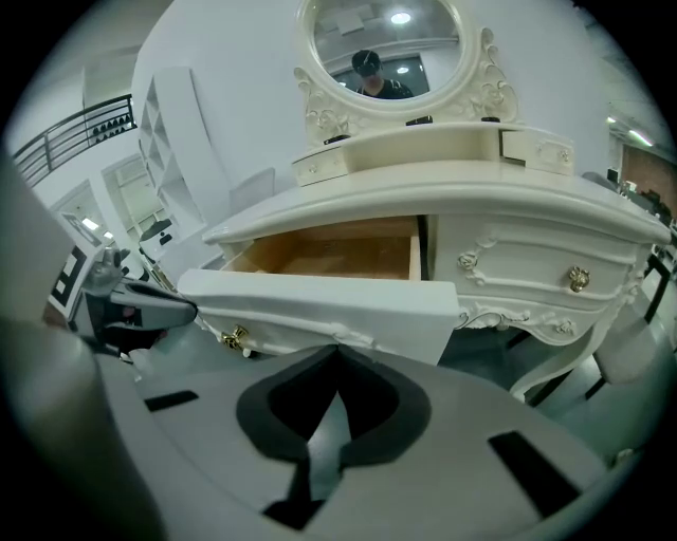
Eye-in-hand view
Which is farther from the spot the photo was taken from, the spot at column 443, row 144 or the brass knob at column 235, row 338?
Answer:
the spot at column 443, row 144
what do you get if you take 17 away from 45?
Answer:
45 minus 17 is 28.
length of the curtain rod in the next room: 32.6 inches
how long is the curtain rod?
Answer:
the curtain rod is 32.6 inches long.
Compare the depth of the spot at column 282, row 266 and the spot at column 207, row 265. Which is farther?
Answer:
the spot at column 207, row 265
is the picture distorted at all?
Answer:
yes, strong fisheye distortion with dark corners
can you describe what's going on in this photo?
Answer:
a fisheye view shows an ornate cream dressing table with an oval mirror, and its left drawer is pulled open and looks empty. grey gripper jaws with black pads are in the foreground, and a person in a dark cap shows up in the mirror. the room around it has white walls, some shelving and a dark railing on the left.
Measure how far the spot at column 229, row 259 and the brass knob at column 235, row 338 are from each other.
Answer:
approximately 0.295 meters
